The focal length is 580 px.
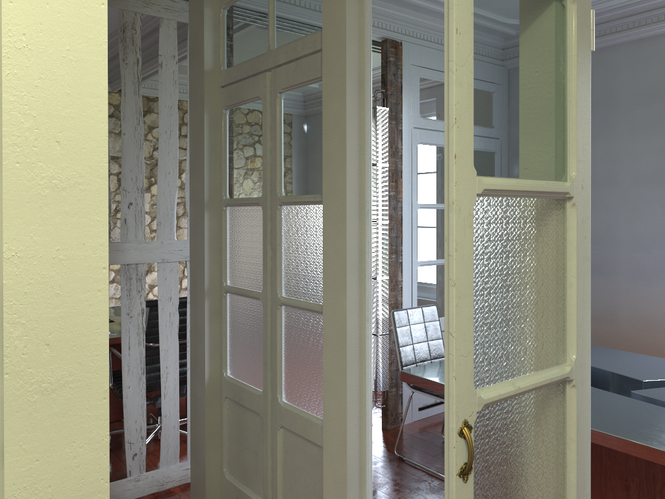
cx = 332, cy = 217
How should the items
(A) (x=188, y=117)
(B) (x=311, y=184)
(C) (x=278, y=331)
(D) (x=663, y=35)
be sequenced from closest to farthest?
(B) (x=311, y=184) < (C) (x=278, y=331) < (A) (x=188, y=117) < (D) (x=663, y=35)

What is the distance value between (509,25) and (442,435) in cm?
331

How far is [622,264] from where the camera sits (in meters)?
4.20

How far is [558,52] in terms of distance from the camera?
1.34 m

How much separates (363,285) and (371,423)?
1.62ft

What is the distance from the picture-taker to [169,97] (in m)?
3.18

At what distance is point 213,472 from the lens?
289 cm

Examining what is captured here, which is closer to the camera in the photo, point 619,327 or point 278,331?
point 278,331

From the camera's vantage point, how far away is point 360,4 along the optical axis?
2018 millimetres

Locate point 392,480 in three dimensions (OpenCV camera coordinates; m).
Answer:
(0.35, 1.52, 3.32)

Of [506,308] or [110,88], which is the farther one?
[110,88]

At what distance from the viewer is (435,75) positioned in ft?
14.4

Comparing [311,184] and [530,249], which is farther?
[311,184]

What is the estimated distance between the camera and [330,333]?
206cm

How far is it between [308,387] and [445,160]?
1477mm

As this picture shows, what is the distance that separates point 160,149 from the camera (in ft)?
10.3

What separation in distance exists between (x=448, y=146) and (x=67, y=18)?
73 cm

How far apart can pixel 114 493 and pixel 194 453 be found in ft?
1.58

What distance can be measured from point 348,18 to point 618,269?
322 centimetres

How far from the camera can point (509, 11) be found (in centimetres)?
122

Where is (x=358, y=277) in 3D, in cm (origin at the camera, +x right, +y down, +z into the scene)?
(9, 21, 202)

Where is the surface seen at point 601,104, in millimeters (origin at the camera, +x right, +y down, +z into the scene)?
(2020, -848, 4316)

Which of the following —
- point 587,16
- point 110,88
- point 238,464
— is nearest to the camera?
point 587,16
